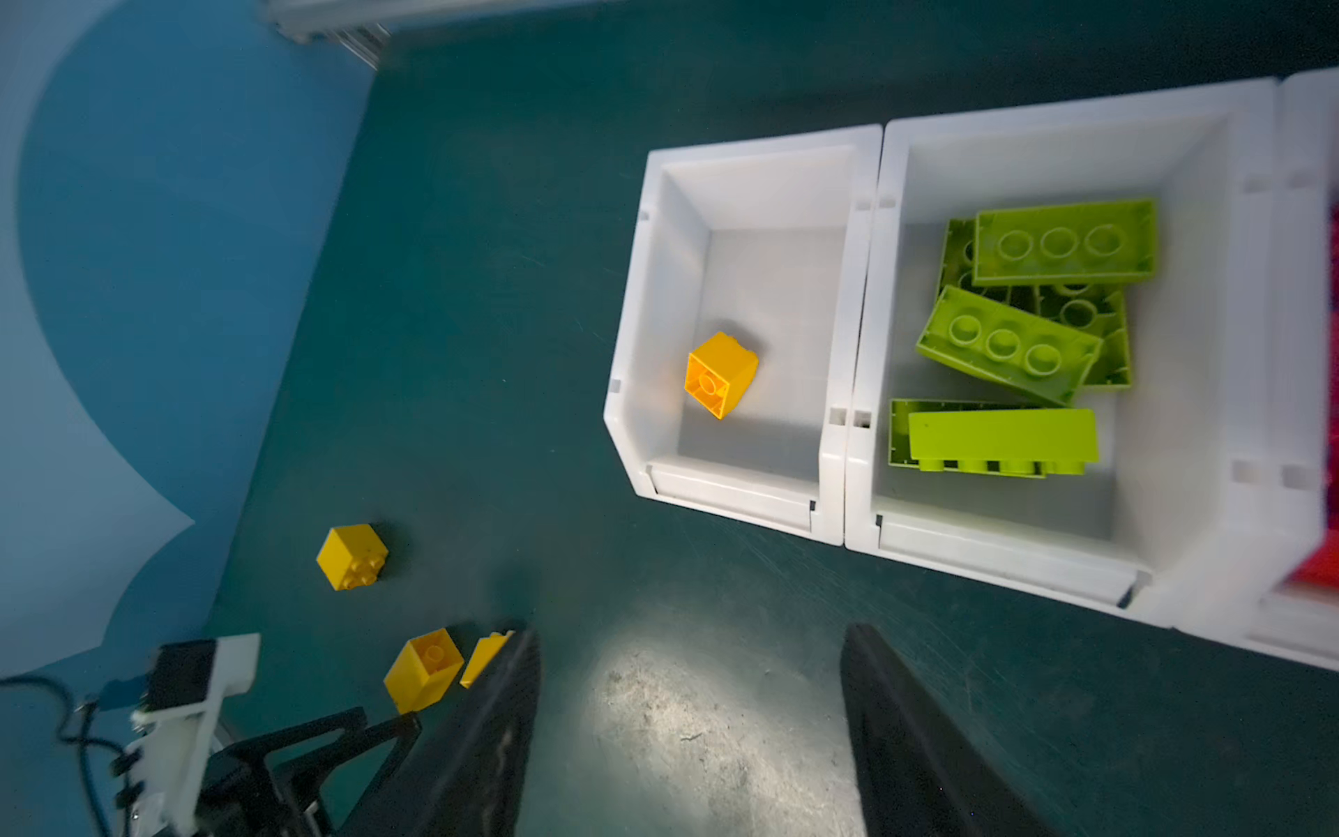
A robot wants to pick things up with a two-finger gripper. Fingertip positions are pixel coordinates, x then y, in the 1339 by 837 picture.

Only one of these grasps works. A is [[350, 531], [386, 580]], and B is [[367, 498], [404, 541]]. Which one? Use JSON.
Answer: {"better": "A", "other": "misses"}

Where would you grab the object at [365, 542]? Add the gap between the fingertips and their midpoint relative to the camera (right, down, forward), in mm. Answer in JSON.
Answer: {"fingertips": [[347, 521], [390, 590]], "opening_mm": 84, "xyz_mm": [-264, 125, 413]}

